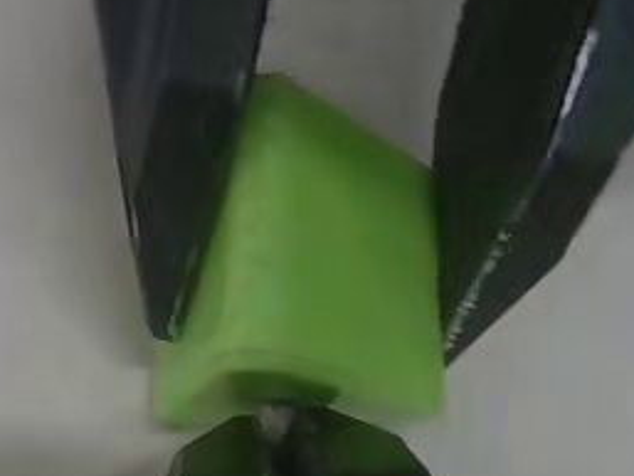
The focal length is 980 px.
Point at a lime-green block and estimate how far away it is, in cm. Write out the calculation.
Pixel: (317, 307)
Endpoints: (283, 76), (300, 401)
Size in pixels = √((300 − 283)² + (401 − 76)²) = 325 px
Real size ≈ 3.1 cm
Distance = focal length × real size ÷ size in pixels = 980 × 3.1 ÷ 325 = 9.3 cm
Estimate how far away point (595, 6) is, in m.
0.079
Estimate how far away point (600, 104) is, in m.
0.082
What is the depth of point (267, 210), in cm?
9.0
